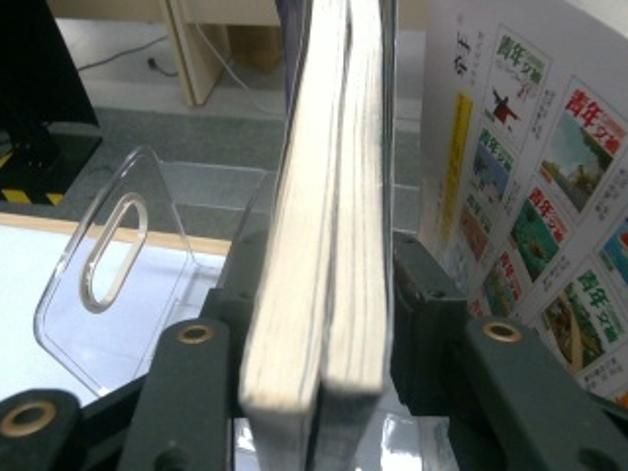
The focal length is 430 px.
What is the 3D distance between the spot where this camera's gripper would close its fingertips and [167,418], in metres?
0.07

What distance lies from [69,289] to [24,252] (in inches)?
9.49

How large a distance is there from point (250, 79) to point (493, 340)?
186.5 centimetres

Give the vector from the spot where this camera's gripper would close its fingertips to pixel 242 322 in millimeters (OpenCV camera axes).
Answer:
(-14, 9, -37)

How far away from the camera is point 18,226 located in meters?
0.42

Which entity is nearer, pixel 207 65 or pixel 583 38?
pixel 583 38

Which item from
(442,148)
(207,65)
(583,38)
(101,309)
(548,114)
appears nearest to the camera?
(583,38)

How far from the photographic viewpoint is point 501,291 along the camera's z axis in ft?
0.58

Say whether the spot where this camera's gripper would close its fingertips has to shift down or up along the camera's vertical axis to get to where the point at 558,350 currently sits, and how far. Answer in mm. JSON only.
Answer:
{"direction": "down", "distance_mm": 29}

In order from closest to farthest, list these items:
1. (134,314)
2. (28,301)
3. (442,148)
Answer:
(442,148) → (134,314) → (28,301)

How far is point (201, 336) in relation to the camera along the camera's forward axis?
69 millimetres

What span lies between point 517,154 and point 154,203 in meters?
0.23

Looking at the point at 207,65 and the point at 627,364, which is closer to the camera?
the point at 627,364

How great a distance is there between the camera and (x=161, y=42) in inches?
78.42

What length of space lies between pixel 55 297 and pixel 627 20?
0.25 meters

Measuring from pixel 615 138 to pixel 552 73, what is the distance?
2.7 cm

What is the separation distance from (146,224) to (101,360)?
0.09 m

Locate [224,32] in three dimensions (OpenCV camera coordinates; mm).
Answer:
(-365, -828, 1713)

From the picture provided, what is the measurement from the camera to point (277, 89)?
1732 millimetres

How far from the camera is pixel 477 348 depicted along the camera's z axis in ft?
0.22

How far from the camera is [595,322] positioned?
0.12 meters

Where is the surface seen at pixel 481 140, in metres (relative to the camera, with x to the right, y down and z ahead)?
(0.064, -0.036, 0.166)

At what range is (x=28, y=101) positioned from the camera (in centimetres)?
129.3

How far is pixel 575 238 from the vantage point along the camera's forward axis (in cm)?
12.7

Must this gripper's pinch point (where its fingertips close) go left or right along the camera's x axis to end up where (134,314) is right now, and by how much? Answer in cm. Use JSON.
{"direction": "left", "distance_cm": 12.5}

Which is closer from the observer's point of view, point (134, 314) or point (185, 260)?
point (134, 314)

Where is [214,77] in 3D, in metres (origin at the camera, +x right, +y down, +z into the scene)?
(-0.410, -0.652, 1.734)
